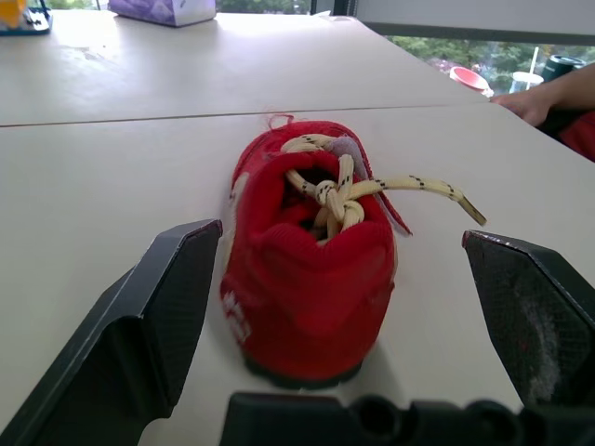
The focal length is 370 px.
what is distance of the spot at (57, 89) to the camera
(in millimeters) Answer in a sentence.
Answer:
The spot at (57, 89) lies at roughly 305 millimetres from the camera.
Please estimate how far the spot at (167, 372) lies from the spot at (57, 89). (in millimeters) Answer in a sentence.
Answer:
The actual distance between the spot at (167, 372) and the spot at (57, 89) is close to 331 millimetres.
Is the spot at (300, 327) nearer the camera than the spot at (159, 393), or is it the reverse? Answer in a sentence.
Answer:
From the camera's viewpoint, the closer of the spot at (300, 327) and the spot at (159, 393) is the spot at (159, 393).
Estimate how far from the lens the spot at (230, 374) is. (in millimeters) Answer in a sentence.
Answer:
The distance from the camera to the spot at (230, 374) is 128 millimetres.
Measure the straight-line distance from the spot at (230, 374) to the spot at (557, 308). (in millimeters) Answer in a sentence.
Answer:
distance from the spot at (230, 374) to the spot at (557, 308) is roughly 102 millimetres
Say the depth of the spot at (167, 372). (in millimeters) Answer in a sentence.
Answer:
From the viewpoint of this photo, the spot at (167, 372) is 67 millimetres away.
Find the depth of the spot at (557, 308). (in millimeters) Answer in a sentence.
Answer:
Relative to the camera, the spot at (557, 308) sits at a depth of 64 millimetres.
